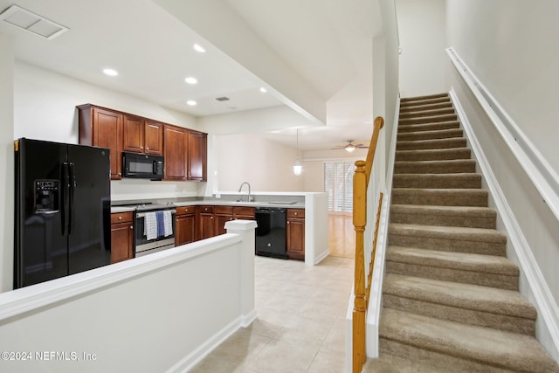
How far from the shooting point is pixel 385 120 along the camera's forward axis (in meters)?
2.90

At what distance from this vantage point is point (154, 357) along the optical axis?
5.37 ft

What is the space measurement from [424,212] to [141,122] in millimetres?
4305

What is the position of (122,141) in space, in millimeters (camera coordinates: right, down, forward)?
(-2406, -684, 4152)

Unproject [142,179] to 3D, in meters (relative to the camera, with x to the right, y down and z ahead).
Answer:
(-2.38, -0.12, 4.71)

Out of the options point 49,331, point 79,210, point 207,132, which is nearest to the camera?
point 49,331

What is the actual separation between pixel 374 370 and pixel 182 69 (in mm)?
3554

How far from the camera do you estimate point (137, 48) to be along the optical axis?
112 inches

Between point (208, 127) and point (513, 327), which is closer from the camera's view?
point (513, 327)

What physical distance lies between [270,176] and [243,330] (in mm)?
6776

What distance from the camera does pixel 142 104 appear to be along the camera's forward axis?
184 inches

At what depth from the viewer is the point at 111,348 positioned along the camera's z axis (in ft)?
4.62

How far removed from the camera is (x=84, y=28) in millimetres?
2471

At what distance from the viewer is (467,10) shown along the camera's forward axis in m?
3.39

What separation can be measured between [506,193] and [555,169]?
93cm

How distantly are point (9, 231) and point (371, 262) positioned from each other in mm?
3271

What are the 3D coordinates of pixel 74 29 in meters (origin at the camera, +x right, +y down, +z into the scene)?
(-1.88, -1.44, 2.48)

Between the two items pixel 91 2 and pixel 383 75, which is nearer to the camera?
pixel 91 2

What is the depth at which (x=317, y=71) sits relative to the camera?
3635 millimetres

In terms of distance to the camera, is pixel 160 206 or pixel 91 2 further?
pixel 160 206

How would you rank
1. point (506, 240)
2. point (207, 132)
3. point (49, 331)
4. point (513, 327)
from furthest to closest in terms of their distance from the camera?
1. point (207, 132)
2. point (506, 240)
3. point (513, 327)
4. point (49, 331)

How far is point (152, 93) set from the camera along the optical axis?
14.3 ft

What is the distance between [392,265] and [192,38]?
94.3 inches
